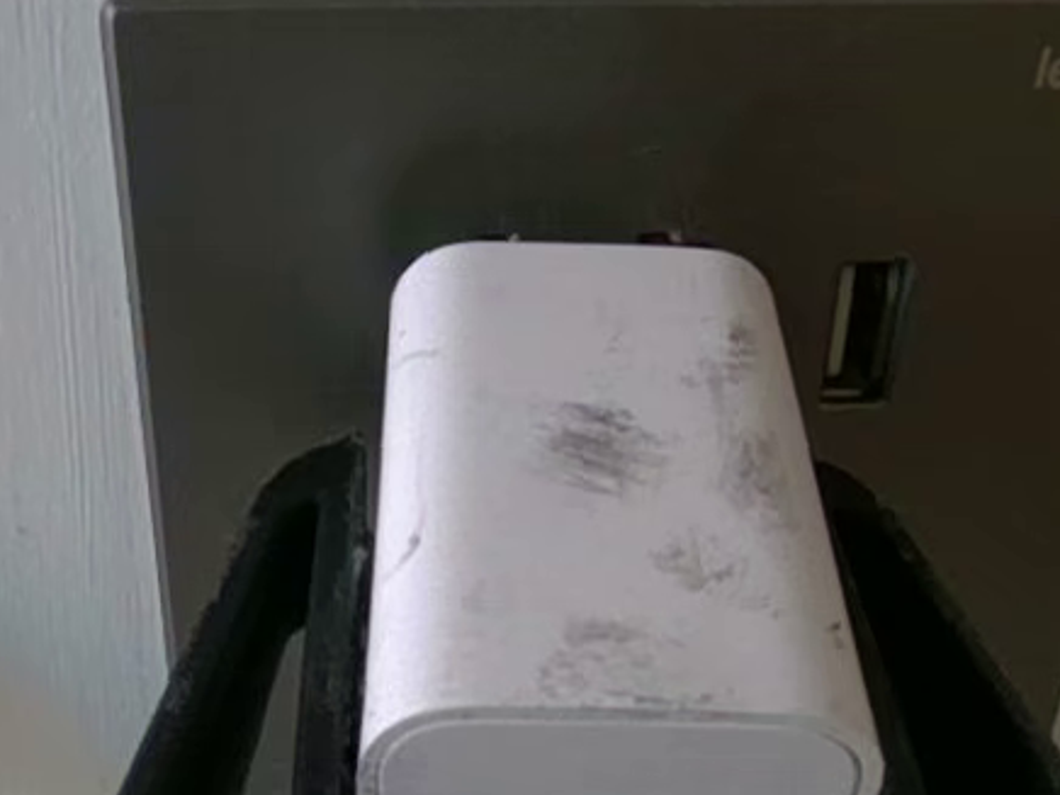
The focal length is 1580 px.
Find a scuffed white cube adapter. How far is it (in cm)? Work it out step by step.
Location: (616, 706)
Endpoints: (362, 704), (870, 715)
Apparent size = √((870 − 362)² + (715 − 704)²) = 508 px
Physical size ≈ 2.9 cm
Depth = focal length × physical size / apparent size = 1580 × 2.9 / 508 = 9.0 cm
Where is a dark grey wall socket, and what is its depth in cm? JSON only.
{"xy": [929, 139], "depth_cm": 12.2}
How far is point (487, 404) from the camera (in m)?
0.109
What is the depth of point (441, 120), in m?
0.119
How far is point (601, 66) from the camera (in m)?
0.118
